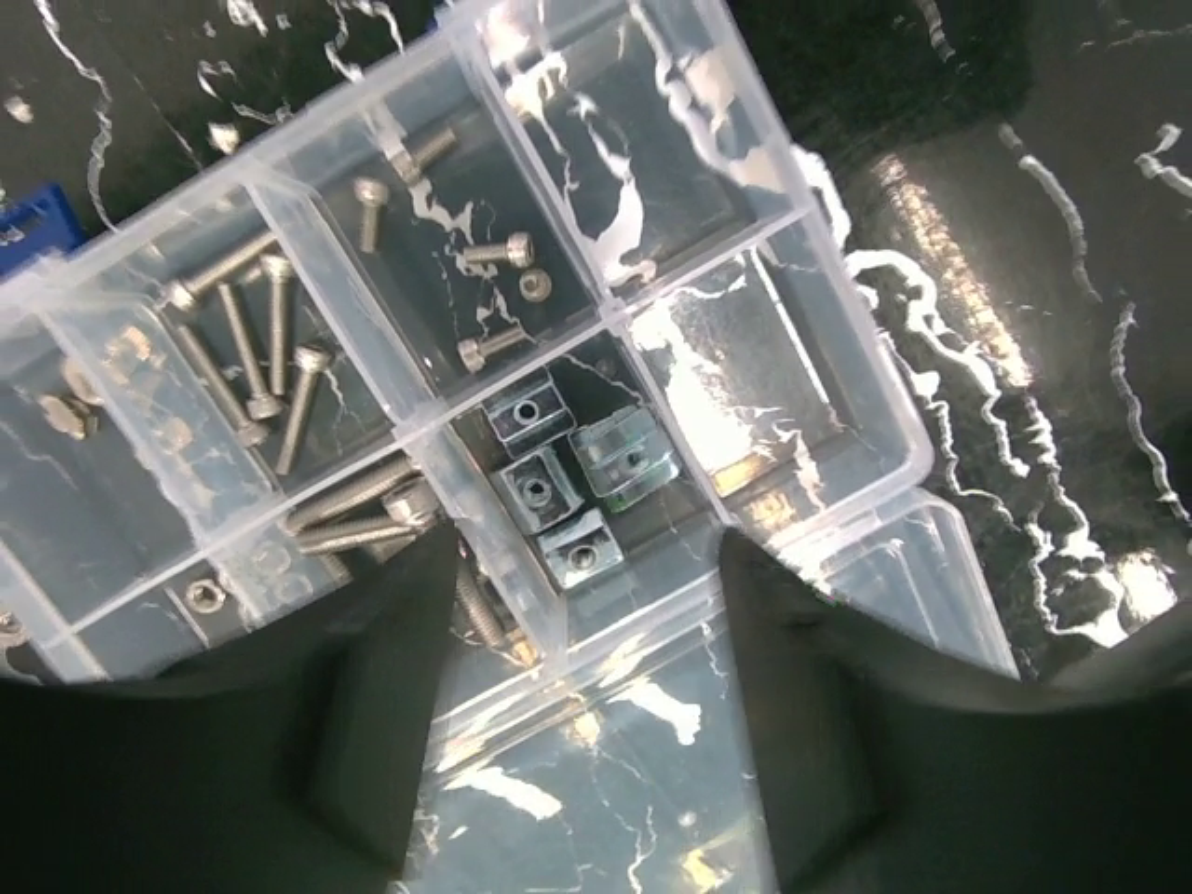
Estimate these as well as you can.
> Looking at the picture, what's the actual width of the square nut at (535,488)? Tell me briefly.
A gripper closing on the square nut at (535,488) needs an opening of about 17 mm.
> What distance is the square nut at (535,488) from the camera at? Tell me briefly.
The z-distance from the camera to the square nut at (535,488) is 192 mm.
